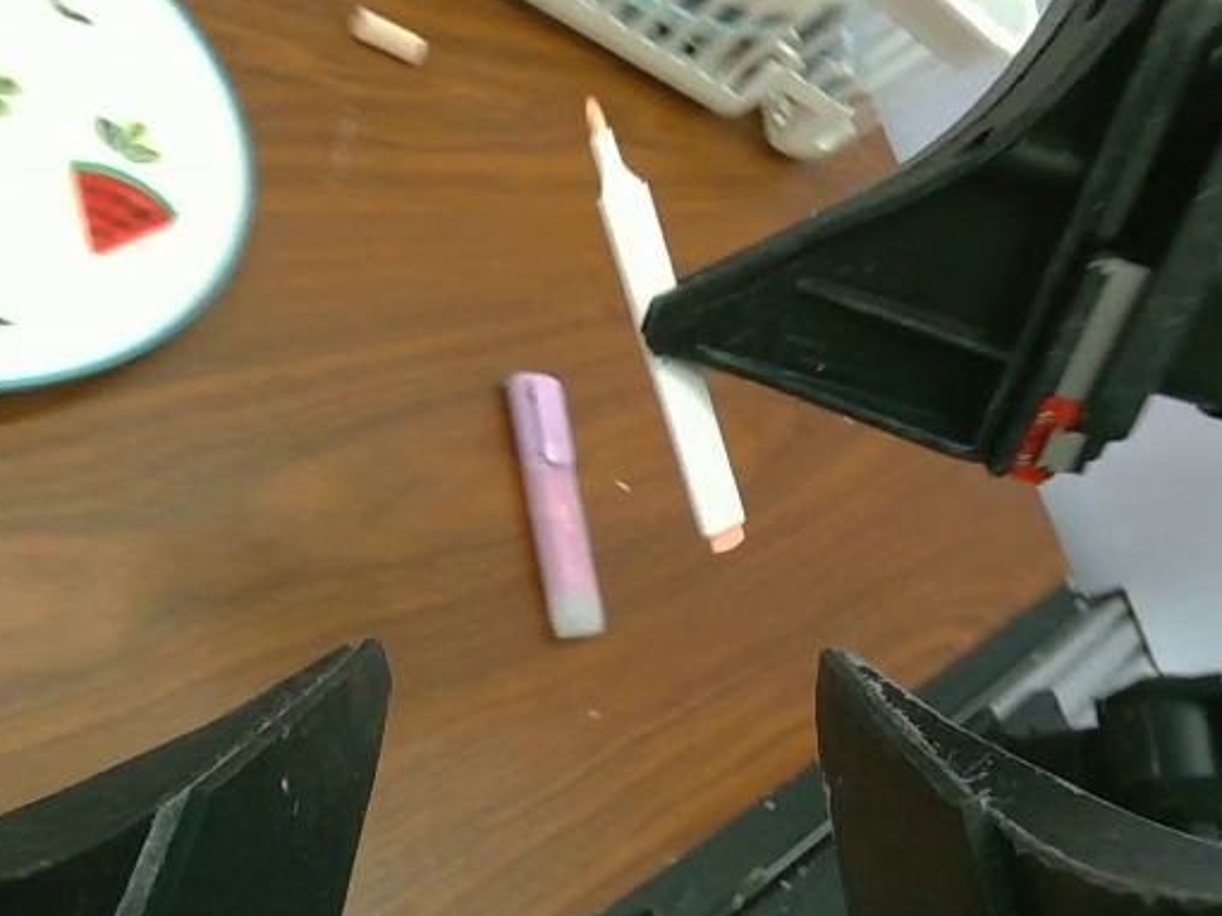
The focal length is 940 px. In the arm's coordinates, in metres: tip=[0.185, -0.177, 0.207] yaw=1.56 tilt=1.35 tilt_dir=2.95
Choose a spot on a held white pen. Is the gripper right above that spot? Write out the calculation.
Held white pen: at (677, 398)
Spot straight below the gripper: (218, 803)
Error right in the image ~ 0.042 m
Error up in the image ~ 0.080 m
Image right, in the arm's axes = (cos(yaw), sin(yaw)) = (cos(1.56), sin(1.56)) = (0.011, 1.000)
Image up, in the arm's axes = (-sin(yaw), cos(yaw)) = (-1.000, 0.011)
Move = error right * image right + error up * image up = 0.042 * (0.011, 1.000) + 0.080 * (-1.000, 0.011) = (-0.080, 0.043) m
New position = tip + move = (0.185, -0.177) + (-0.080, 0.043) = (0.105, -0.134) m
Length of the move = sqrt((-0.080)**2 + 0.043**2) = 0.091 m
Lined up (within 0.02 m)? 0.091 >= 0.02, so no
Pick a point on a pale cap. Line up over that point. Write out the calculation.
Pale cap: at (388, 34)
Spot straight below the gripper: (218, 803)
Error right in the image ~ 0.007 m
Error up in the image ~ 0.337 m
Image right, in the arm's axes = (cos(yaw), sin(yaw)) = (cos(1.56), sin(1.56)) = (0.011, 1.000)
Image up, in the arm's axes = (-sin(yaw), cos(yaw)) = (-1.000, 0.011)
Move = error right * image right + error up * image up = 0.007 * (0.011, 1.000) + 0.337 * (-1.000, 0.011) = (-0.337, 0.011) m
New position = tip + move = (0.185, -0.177) + (-0.337, 0.011) = (-0.152, -0.166) m
Length of the move = sqrt((-0.337)**2 + 0.011**2) = 0.337 m
Lined up before moving (within 0.02 m)? 0.337 >= 0.02, so no
